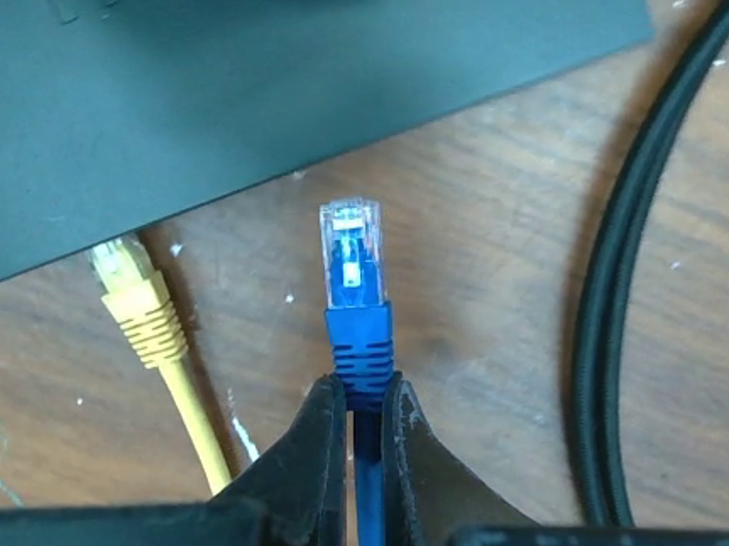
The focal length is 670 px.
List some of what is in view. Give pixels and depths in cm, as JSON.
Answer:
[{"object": "switch", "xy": [256, 44], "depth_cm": 14.0}]

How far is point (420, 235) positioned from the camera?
6.82 inches

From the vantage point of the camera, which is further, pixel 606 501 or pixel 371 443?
pixel 606 501

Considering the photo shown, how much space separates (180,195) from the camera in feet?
0.48

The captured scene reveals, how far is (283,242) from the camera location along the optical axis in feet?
0.57

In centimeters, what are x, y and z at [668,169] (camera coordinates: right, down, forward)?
(7.7, -2.6, 16.9)

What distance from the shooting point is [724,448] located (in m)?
0.19

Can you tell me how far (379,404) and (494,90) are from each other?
7.3cm

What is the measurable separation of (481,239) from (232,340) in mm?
72

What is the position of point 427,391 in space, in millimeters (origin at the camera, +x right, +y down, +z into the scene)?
(17, 33, 183)

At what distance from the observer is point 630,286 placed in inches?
6.68

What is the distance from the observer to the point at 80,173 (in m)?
0.15

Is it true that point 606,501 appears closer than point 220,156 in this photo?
No

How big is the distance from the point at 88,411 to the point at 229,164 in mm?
88

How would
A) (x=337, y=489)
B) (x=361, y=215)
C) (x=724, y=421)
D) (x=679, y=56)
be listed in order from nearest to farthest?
1. (x=337, y=489)
2. (x=361, y=215)
3. (x=679, y=56)
4. (x=724, y=421)

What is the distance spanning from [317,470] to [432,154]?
0.10 m

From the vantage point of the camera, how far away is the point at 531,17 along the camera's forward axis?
14.4cm

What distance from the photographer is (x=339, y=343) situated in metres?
0.13
